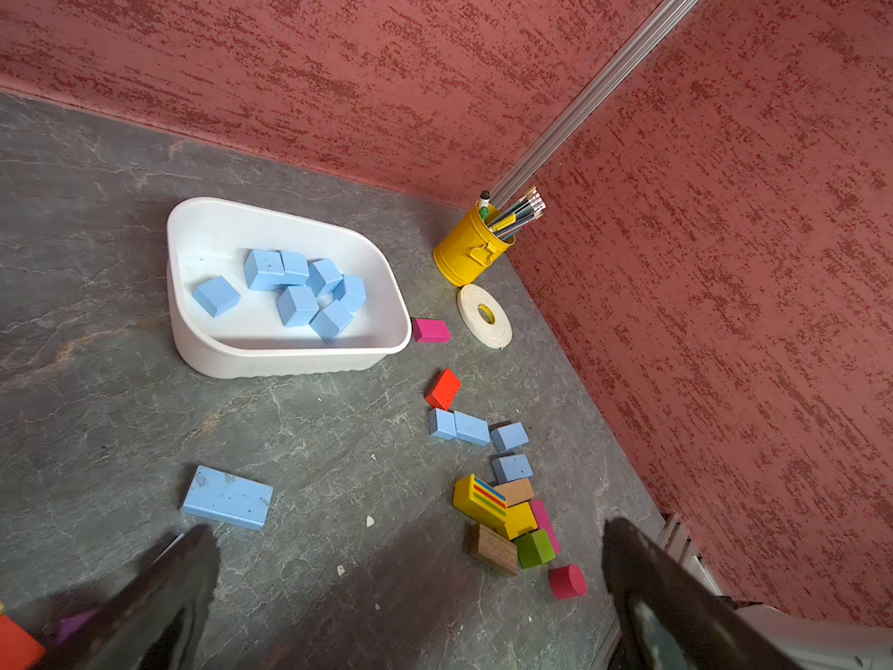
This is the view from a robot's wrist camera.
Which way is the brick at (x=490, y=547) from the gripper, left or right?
Right.
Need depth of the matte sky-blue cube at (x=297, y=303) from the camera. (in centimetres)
About 41.2 cm.
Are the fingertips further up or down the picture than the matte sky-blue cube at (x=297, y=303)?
Down.
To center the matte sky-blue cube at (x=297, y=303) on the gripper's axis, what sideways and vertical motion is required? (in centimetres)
11.9 cm to the left; 8.5 cm down.
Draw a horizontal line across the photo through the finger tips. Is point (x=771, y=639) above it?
No.
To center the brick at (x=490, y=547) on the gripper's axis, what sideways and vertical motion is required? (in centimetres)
8.7 cm to the right; 31.1 cm down.
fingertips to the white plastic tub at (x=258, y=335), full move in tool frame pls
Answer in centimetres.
15.5 cm to the left; 10.6 cm down; 28.7 cm forward.
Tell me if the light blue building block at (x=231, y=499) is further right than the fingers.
No.
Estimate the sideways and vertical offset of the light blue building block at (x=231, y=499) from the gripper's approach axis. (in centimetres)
13.6 cm to the left; 16.1 cm down.
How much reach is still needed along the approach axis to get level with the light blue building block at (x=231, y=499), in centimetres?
About 14.5 cm.
